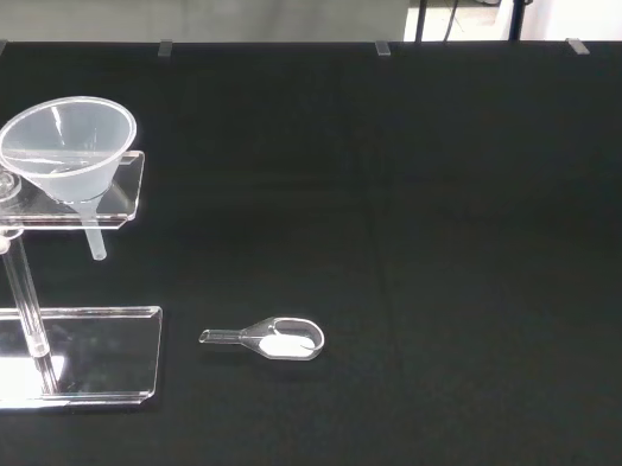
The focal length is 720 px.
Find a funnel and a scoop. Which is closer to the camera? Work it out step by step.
Funnel: at (67, 147), depth ≈ 50.1 cm
Scoop: at (271, 338), depth ≈ 61.8 cm
Compare the depths: 50.1 < 61.8
Closer to the camera: funnel
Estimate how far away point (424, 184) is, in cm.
80.3
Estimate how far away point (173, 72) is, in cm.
97.3
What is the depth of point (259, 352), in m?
0.615
